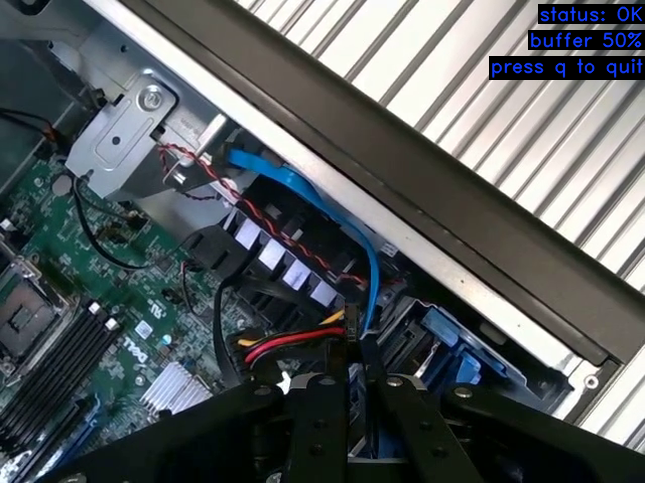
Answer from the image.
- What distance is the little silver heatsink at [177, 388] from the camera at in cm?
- 32.4cm
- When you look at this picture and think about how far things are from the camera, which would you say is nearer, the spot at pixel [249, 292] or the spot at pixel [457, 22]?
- the spot at pixel [249, 292]
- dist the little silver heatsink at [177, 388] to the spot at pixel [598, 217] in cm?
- 37.6cm
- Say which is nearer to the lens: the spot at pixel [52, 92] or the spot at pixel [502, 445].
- the spot at pixel [502, 445]
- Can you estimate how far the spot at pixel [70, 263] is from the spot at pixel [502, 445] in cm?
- 38.1cm
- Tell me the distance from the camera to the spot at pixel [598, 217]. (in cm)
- 32.6cm
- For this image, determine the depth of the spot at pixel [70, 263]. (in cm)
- 35.7cm
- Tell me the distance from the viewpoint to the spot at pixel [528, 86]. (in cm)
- 34.1cm
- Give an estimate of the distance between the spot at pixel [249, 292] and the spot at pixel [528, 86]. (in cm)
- 29.4cm
